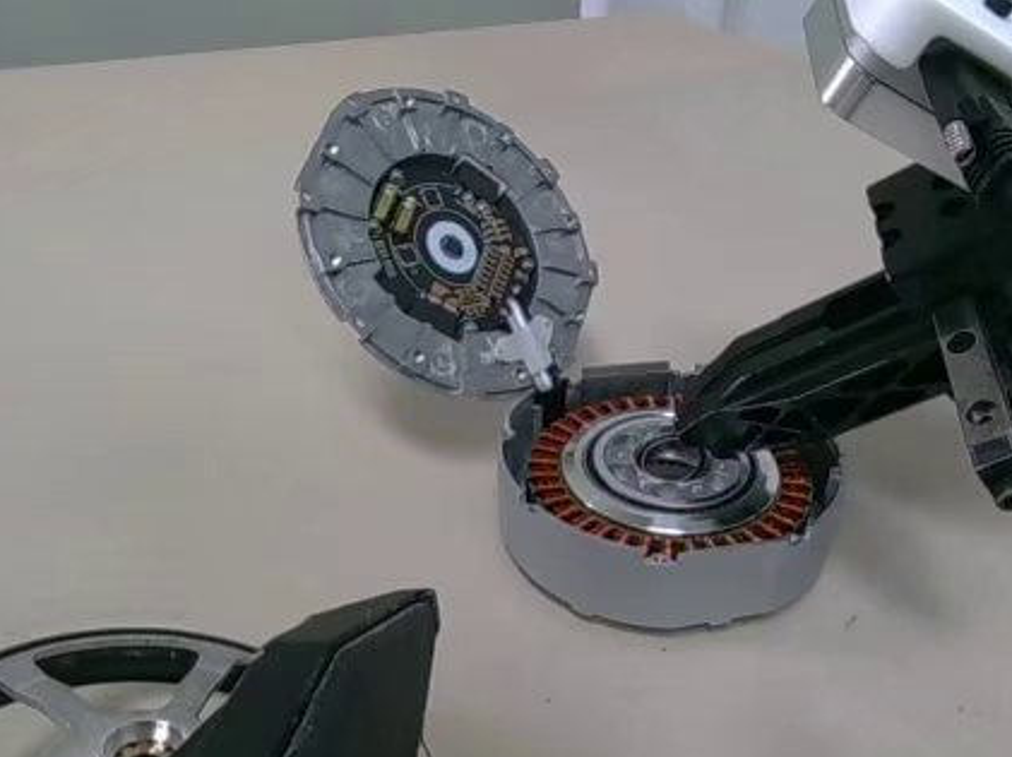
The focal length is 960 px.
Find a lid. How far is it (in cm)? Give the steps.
Location: (441, 234)
Edge pixels: (314, 151), (578, 337)
Apparent size = √((578 − 314)² + (337 − 151)²) = 323 px
Physical size ≈ 8.2 cm
Distance from the camera = focal length × physical size / apparent size = 960 × 8.2 / 323 = 24.4 cm
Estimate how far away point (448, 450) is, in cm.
26.6
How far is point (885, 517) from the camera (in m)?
0.267
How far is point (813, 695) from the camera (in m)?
0.213
